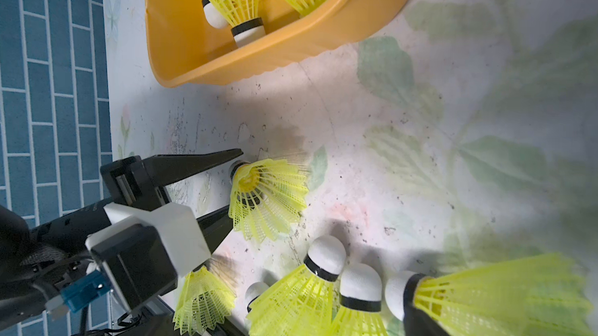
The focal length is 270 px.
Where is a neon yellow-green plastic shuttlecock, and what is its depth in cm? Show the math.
Pixel: (205, 304)
Edge pixels: (180, 296), (231, 311)
Span in pixels = √((231 − 180)² + (311 − 296)²) = 53 px
Real span ≈ 5.8 cm
Distance from the camera = focal length × real span / span in pixels = 270 × 5.8 / 53 = 29.5 cm
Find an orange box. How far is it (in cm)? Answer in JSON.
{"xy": [194, 53], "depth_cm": 29.1}
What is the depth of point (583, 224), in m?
0.12
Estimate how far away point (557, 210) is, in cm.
12.1
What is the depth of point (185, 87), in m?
0.36
